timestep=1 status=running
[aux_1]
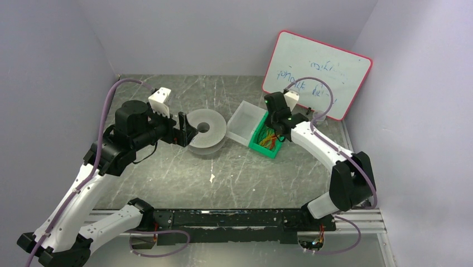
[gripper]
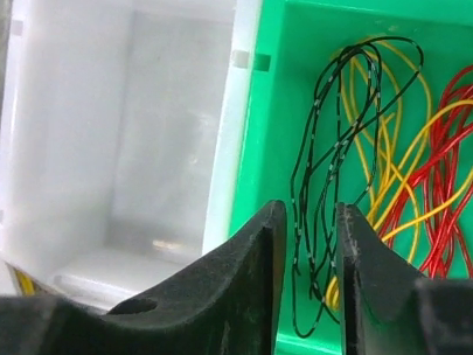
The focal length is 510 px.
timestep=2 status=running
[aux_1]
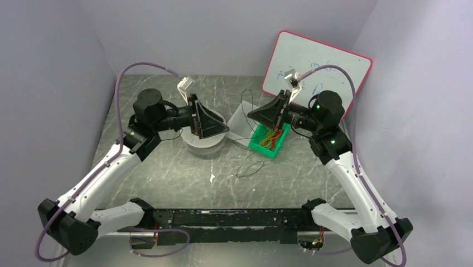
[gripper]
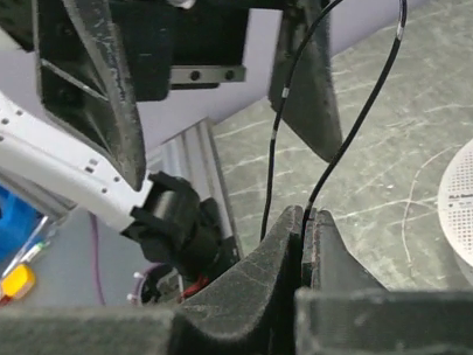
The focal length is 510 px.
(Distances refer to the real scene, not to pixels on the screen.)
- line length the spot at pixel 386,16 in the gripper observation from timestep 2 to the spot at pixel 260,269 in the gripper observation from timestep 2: 82.4 centimetres
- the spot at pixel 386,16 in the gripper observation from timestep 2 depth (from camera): 82.7 centimetres
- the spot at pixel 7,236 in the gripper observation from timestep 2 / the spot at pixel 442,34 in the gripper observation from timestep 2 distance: 77.7 centimetres
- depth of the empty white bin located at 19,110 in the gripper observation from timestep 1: 25.4 centimetres
